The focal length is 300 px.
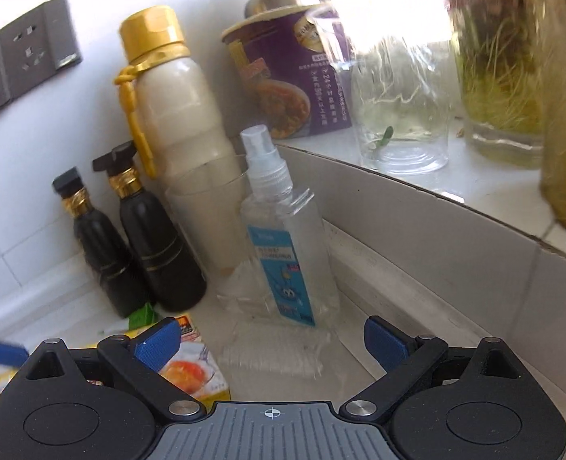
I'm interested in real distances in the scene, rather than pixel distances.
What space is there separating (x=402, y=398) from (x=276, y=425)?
3.0cm

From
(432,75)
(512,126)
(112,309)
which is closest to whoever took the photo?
(512,126)

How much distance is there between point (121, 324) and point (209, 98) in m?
0.19

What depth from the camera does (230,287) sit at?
203mm

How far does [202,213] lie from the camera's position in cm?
19.5

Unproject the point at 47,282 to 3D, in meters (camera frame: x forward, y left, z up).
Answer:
(0.227, 0.229, -0.047)

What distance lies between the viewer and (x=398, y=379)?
64 mm

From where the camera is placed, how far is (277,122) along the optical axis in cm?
18.6

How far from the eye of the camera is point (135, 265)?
0.723 ft

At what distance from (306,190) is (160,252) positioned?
0.396 ft

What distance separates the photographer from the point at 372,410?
0.180 ft

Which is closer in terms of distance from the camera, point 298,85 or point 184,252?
point 298,85

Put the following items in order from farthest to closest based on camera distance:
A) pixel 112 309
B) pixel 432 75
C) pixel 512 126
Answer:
pixel 112 309 → pixel 432 75 → pixel 512 126

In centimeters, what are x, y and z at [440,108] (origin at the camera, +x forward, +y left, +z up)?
(11.3, -6.9, 5.4)

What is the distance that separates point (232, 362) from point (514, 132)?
0.622 ft

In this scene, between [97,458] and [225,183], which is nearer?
[97,458]

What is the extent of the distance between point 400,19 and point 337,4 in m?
0.05

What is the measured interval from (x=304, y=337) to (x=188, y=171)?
0.413ft

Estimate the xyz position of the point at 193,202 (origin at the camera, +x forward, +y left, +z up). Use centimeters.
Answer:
(18.9, 5.7, 1.8)

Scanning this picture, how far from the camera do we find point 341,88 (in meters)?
0.17

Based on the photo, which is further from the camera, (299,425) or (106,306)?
(106,306)

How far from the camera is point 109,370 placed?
6.7 centimetres

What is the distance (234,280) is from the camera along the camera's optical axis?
0.678ft
